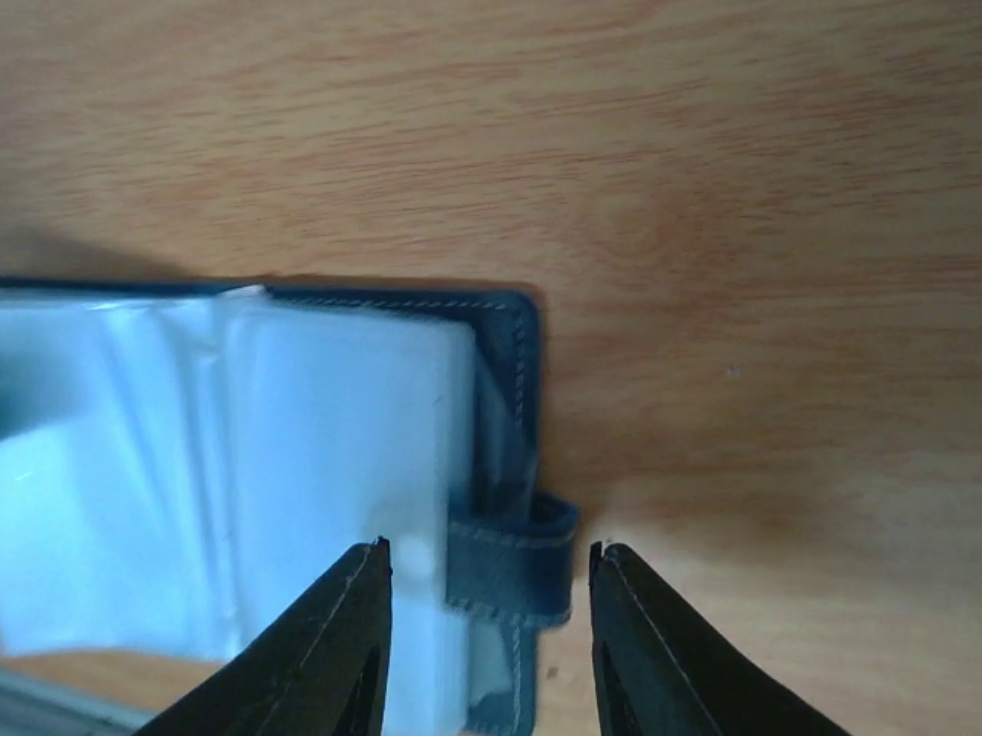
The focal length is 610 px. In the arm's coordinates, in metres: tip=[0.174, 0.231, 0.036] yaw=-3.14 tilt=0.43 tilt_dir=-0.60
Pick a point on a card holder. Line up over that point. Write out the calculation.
Card holder: at (510, 535)
Going straight down, the gripper lands at: (525, 526)
Offset right in the image ~ -0.003 m
Offset up in the image ~ -0.001 m
Image right, in the arm's axes = (cos(yaw), sin(yaw)) = (cos(-3.14), sin(-3.14)) = (-1.000, -0.002)
Image up, in the arm's axes = (-sin(yaw), cos(yaw)) = (0.002, -1.000)
Move = offset right * image right + offset up * image up = -0.003 * (-1.000, -0.002) + (-0.001) * (0.002, -1.000) = (0.003, 0.001) m
Goal = tip + move = (0.174, 0.231) + (0.003, 0.001) = (0.177, 0.232) m
Distance to move = sqrt(0.003**2 + 0.001**2) = 0.003 m
Lined up to begin with (within 0.02 m)? 0.003 < 0.02, so yes
